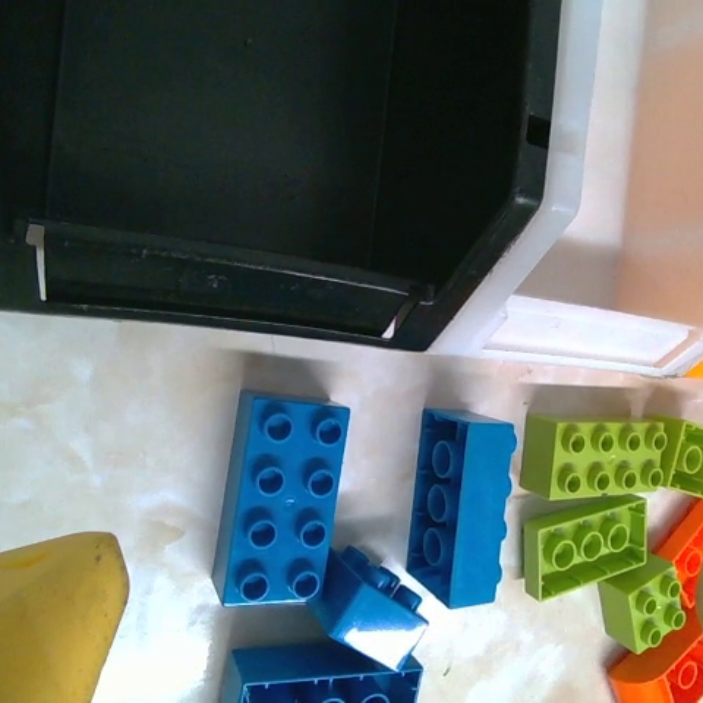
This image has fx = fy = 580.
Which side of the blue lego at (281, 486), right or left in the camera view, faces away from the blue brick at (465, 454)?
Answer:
Left
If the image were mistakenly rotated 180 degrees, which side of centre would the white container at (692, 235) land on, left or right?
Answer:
Left
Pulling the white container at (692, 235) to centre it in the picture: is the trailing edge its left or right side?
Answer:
Right
